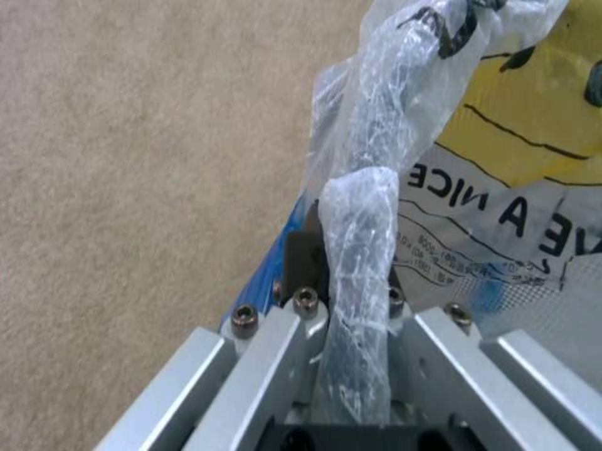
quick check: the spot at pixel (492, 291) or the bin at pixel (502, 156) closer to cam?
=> That would be the bin at pixel (502, 156).
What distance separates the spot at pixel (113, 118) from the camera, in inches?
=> The spot at pixel (113, 118) sits about 17.0 inches away.
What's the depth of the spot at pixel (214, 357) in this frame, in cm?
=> About 7.8 centimetres.
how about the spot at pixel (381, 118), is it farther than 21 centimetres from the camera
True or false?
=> false
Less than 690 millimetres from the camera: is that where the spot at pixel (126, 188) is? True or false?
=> true
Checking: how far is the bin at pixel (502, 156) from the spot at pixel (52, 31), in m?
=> Roughly 0.621 metres in a straight line.
